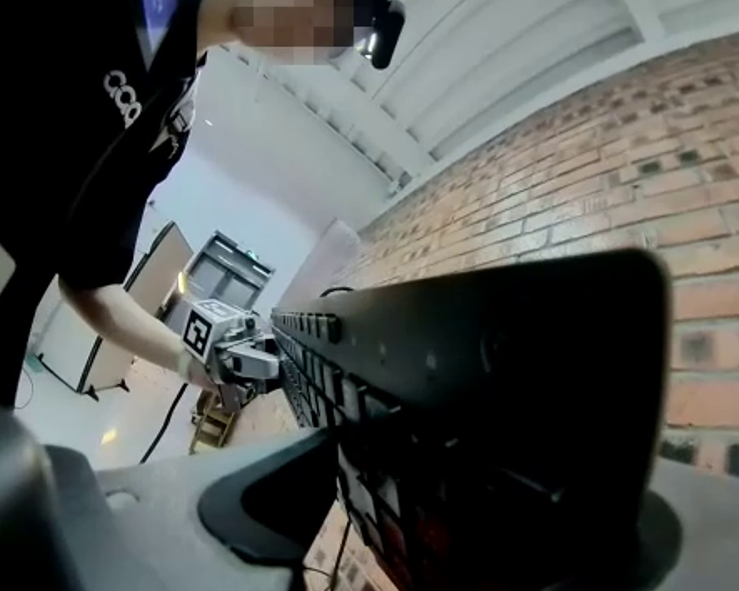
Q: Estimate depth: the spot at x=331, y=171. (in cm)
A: Approximately 204.6 cm.
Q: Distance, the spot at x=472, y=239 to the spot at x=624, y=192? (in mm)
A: Roughly 390 mm in a straight line.
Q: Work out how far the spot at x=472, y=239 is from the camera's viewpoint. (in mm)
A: I'd estimate 643 mm.
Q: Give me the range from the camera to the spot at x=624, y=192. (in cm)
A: Close to 29.4 cm.
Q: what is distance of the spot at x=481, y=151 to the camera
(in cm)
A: Approximately 99.8 cm.
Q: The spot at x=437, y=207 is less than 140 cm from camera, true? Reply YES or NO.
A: YES
